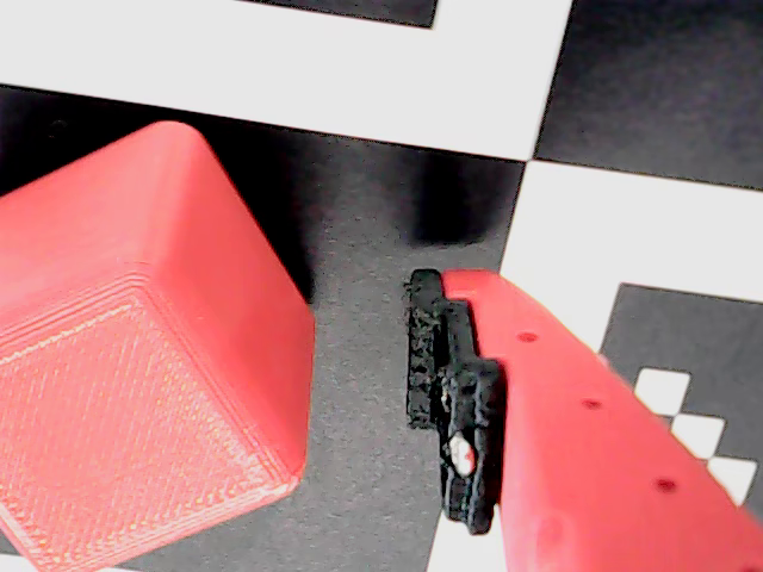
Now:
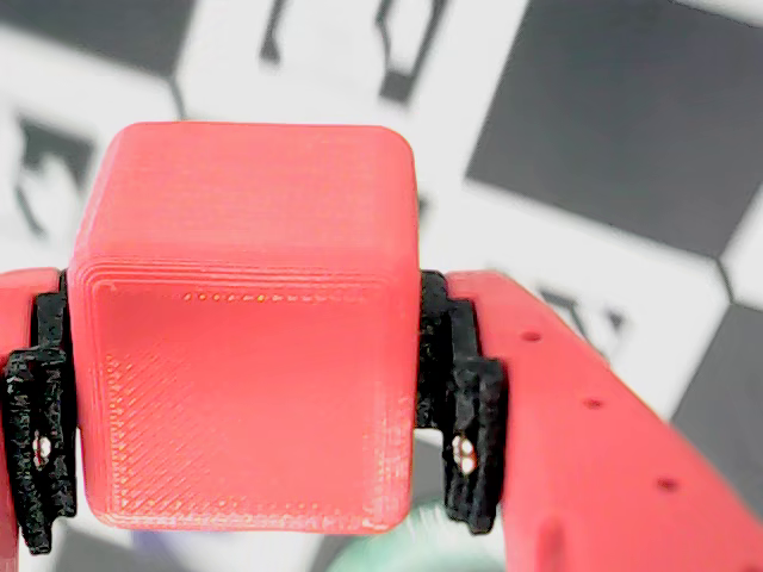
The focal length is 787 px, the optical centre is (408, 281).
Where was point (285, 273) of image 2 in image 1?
moved
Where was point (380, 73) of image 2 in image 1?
out of view
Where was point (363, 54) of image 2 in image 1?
out of view
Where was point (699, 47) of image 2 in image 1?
out of view
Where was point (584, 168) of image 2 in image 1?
out of view
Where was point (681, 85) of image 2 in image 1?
out of view
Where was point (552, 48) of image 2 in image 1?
out of view
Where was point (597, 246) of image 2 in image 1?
out of view
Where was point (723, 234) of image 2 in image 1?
out of view
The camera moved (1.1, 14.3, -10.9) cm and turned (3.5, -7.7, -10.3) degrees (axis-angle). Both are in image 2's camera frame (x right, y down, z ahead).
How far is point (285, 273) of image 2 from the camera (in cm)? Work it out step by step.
Match in image 1: it moved, so can't triangulate
Estimated depth: about 8.8 cm
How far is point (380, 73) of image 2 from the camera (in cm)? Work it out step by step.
Match in image 1: out of view, so can't triangulate
Estimated depth: about 20.5 cm
